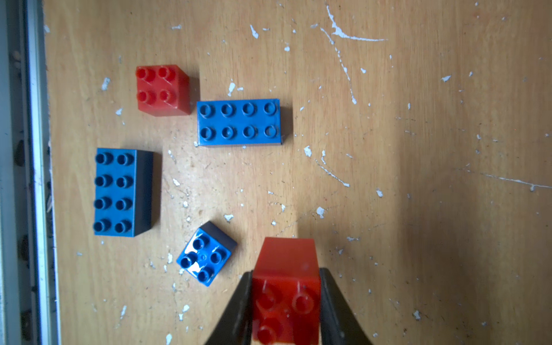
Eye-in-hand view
(1) Which is closest to the camera between the tall red brick at (x=285, y=295) and pixel (x=468, y=23)?
Solution: The tall red brick at (x=285, y=295)
(2) From this vantage point, how far off is pixel (x=306, y=177)?
Solution: About 0.16 m
(3) Quick check: how far is pixel (x=375, y=206) from pixel (x=306, y=177)?
Solution: About 0.06 m
(4) distance from camera to pixel (x=313, y=287)?
Solution: About 0.08 m
(5) For this image, determine the depth of pixel (x=495, y=45).
Solution: About 0.16 m
(6) I want to know how far pixel (x=133, y=42) is from the camera.
Solution: About 0.16 m
(7) I'm wondering how far pixel (x=365, y=164) is from pixel (x=313, y=287).
Solution: About 0.11 m
